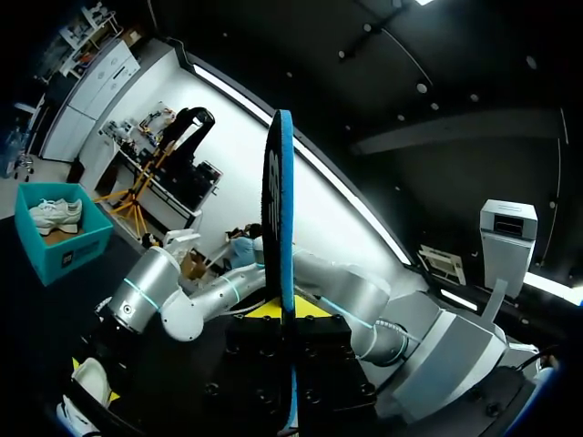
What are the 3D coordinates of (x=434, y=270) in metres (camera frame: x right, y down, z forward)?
(3.119, 1.029, 3.196)

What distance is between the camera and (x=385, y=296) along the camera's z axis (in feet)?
1.008

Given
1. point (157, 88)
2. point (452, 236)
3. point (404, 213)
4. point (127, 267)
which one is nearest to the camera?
point (127, 267)

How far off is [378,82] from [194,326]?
8.507ft

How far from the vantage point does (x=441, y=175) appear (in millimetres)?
2101

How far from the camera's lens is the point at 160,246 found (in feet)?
6.216

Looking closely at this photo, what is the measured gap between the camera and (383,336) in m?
0.337

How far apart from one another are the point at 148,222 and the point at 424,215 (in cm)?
508.2

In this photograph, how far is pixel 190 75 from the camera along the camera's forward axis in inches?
93.90

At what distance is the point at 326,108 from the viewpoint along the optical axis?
277.9cm

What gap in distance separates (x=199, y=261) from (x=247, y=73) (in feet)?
9.892

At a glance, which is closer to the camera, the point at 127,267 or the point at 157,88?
the point at 127,267

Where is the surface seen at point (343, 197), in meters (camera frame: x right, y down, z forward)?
(1.025, -0.495, 3.556)

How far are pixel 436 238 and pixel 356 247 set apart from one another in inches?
70.32

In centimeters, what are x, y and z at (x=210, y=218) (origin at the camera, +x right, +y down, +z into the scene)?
(-124.1, -7.9, 284.5)

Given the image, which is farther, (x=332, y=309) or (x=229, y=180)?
(x=229, y=180)

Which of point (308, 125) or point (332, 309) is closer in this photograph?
point (332, 309)

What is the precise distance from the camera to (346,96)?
87.47 inches

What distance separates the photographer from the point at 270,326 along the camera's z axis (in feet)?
0.250

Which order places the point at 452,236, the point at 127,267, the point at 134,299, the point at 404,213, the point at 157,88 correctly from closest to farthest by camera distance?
the point at 134,299 → the point at 127,267 → the point at 157,88 → the point at 452,236 → the point at 404,213

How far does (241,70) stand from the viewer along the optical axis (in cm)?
231.0

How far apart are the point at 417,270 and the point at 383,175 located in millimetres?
2530

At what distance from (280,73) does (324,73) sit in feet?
2.773
